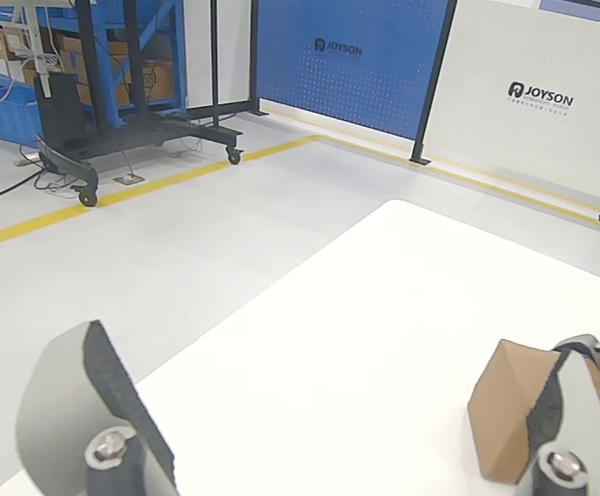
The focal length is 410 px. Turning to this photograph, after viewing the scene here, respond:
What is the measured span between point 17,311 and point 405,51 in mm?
2858

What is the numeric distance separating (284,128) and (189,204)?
173.0 cm

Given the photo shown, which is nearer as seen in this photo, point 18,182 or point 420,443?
point 420,443

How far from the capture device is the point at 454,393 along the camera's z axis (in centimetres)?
36.5

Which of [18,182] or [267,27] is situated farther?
[267,27]

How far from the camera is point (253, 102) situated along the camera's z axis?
12.907 feet

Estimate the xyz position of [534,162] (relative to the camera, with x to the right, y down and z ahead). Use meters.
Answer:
(1.619, -0.606, 2.837)

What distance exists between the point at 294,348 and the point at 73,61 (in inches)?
104.92

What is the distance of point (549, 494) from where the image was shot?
0.212 ft

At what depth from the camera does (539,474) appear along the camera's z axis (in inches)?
2.70

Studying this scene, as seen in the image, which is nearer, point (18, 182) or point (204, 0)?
point (18, 182)

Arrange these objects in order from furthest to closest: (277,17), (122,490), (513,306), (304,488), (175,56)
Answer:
(277,17) > (175,56) > (513,306) > (304,488) > (122,490)

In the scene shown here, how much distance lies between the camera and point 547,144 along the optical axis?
9.047ft

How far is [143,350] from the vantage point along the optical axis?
1.225 m

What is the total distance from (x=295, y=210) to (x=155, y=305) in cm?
99.2

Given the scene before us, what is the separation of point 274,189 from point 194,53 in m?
1.396

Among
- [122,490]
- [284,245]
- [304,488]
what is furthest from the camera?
[284,245]

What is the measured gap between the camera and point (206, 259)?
1.714 metres

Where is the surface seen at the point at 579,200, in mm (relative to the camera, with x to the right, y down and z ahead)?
(1945, -357, 2765)

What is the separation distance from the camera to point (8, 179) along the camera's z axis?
7.142 feet

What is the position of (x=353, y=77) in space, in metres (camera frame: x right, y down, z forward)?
(0.415, -1.278, 3.373)

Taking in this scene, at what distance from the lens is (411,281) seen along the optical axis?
0.537m

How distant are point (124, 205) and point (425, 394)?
1.970 meters
